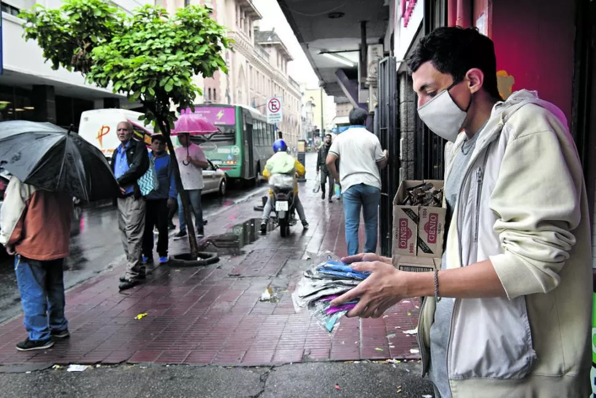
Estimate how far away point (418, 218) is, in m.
1.812
